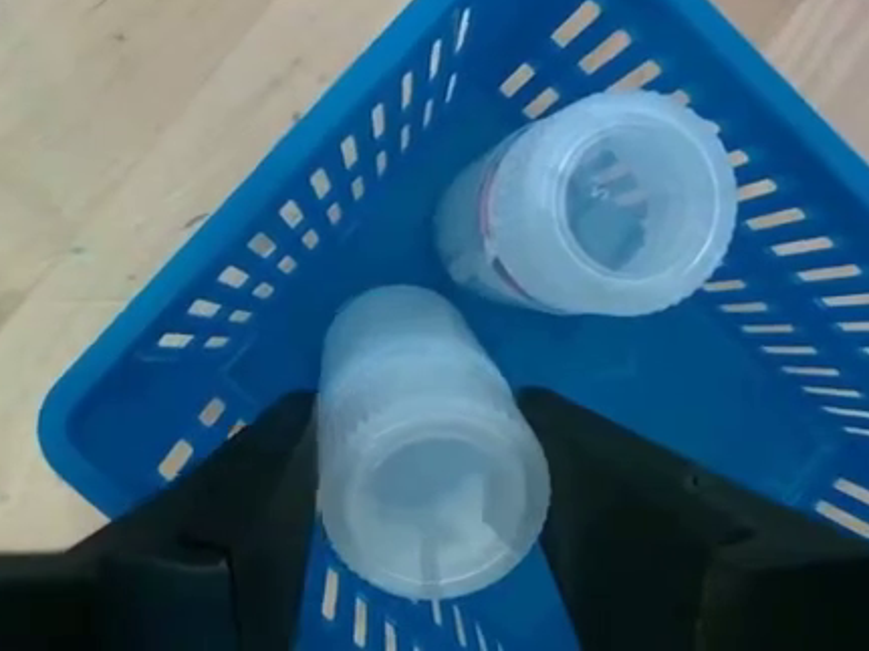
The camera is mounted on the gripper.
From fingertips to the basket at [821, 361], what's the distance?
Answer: 9.1 cm.
